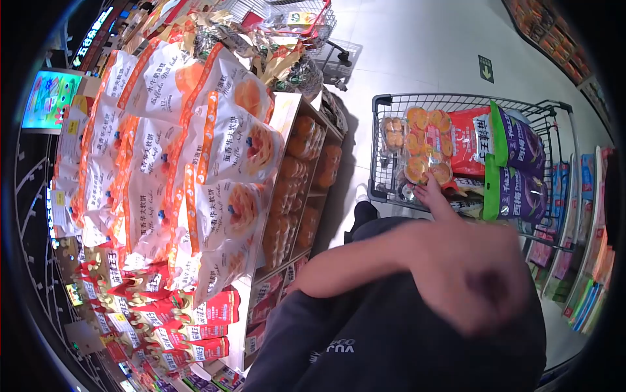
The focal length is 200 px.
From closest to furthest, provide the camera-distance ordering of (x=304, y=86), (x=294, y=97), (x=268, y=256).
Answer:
(x=294, y=97)
(x=304, y=86)
(x=268, y=256)

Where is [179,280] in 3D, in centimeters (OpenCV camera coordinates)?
(-47.8, 28.5, 54.5)

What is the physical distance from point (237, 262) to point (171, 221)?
258mm

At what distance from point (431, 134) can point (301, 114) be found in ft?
1.66

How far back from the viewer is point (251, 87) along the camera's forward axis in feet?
1.89

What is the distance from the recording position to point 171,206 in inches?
19.16

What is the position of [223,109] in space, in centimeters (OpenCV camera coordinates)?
(-23.7, -23.4, 44.5)

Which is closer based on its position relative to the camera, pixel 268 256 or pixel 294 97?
pixel 294 97

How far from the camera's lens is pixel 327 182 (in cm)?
125.0

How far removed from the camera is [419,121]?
0.57 meters

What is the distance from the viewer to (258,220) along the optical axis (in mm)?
686

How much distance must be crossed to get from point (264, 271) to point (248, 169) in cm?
52.7

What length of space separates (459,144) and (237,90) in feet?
2.47

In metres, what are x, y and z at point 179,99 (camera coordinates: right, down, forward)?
(-0.379, -0.278, 0.412)

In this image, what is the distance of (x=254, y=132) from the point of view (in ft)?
1.77

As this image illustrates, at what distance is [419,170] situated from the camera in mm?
584

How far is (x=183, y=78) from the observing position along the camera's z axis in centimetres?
40.1

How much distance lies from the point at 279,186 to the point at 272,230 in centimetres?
20.2

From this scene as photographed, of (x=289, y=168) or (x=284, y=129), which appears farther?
(x=289, y=168)

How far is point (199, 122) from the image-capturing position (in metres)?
0.47

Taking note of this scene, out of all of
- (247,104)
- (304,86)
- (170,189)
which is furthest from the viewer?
(304,86)

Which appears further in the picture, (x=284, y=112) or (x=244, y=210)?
(x=284, y=112)

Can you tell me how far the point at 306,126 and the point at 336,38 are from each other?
4.139 feet
